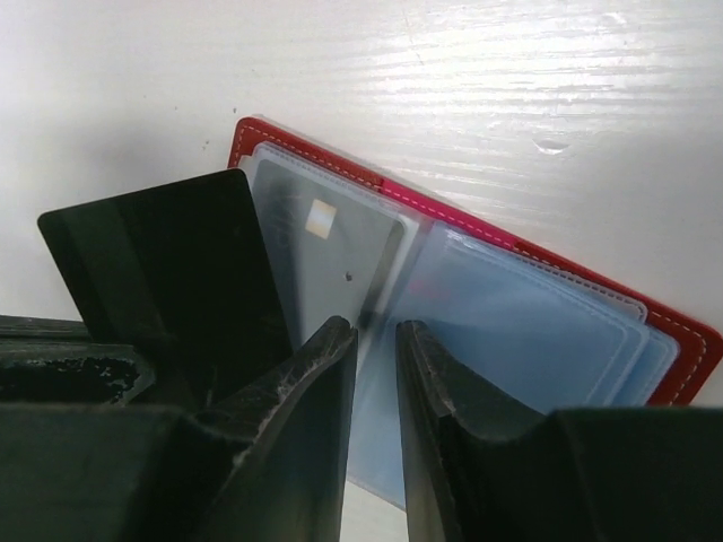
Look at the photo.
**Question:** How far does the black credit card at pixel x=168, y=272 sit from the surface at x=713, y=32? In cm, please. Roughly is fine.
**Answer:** 15

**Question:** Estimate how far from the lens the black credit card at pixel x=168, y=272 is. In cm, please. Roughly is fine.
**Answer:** 14

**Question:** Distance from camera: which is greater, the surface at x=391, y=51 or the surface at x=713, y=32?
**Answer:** surface at x=391, y=51

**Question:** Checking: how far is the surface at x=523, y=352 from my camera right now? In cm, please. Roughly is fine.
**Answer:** 14

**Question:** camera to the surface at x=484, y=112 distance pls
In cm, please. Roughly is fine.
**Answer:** 14

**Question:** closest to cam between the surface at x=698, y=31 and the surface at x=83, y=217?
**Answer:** surface at x=698, y=31

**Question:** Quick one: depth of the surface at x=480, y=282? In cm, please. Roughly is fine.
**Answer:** 14

